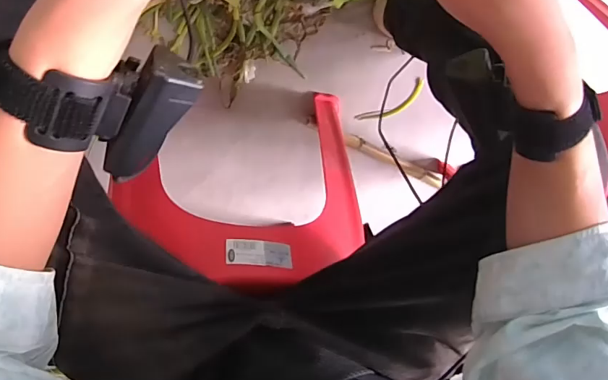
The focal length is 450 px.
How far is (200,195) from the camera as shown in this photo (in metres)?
0.95

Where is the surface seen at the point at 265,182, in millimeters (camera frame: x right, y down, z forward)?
(-84, -16, 973)

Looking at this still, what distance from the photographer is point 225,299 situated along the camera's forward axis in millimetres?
412

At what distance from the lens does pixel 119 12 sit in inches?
6.25

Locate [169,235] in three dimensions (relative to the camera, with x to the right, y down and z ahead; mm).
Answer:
(-152, 54, 494)

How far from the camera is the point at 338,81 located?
0.84m

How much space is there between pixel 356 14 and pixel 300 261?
18.64 inches

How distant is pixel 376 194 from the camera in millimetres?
941

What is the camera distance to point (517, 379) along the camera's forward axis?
0.25 meters

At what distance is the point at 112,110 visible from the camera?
0.20 m

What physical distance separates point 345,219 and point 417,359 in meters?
0.27

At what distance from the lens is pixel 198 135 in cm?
85.9

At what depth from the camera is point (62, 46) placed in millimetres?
152

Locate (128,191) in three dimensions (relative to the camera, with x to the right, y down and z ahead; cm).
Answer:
(-23.8, 0.5, 57.7)
